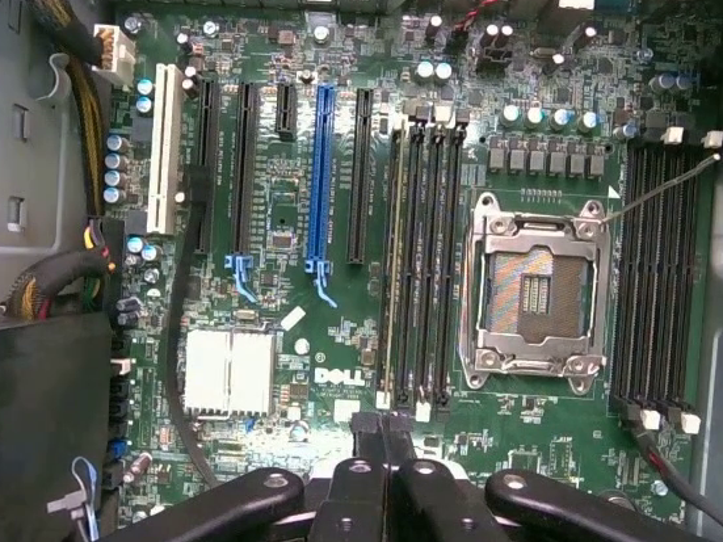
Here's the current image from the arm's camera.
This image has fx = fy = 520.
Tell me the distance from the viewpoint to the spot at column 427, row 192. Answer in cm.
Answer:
27.2 cm.
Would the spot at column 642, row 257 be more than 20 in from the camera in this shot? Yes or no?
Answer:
No.
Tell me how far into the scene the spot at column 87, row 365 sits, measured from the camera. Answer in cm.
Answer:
Estimated at 22.9 cm.
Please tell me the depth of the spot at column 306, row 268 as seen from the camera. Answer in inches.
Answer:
10.4 in from the camera.
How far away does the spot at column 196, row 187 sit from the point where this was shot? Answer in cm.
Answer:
Close to 25.0 cm.
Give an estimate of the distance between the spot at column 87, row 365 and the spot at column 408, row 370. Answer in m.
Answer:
Close to 0.155 m.
